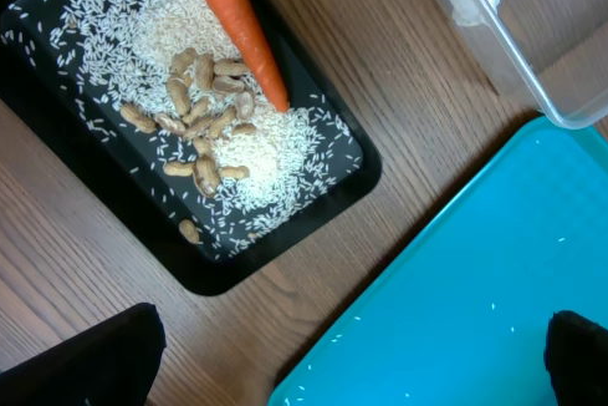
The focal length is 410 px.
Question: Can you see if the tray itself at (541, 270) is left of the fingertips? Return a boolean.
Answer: False

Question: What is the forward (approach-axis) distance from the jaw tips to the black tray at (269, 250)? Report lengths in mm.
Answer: Close to 217 millimeters.

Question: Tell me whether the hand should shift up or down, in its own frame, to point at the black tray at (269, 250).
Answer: In the gripper frame, the vertical direction toward the black tray at (269, 250) is down.

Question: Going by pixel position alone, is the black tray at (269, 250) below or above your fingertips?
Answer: The black tray at (269, 250) appears above the fingertips in the photo.

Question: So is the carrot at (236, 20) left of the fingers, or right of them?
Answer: The carrot at (236, 20)? left.

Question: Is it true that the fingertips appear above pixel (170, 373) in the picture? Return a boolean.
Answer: True.

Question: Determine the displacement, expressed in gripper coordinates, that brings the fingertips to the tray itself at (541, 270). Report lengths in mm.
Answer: Go 181 millimeters right, 176 millimeters down and 243 millimeters forward.

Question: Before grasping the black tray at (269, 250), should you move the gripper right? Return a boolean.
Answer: False

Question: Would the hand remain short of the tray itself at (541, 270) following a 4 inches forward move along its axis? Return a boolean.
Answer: True

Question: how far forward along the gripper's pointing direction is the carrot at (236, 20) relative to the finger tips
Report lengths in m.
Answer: 0.234 meters forward.

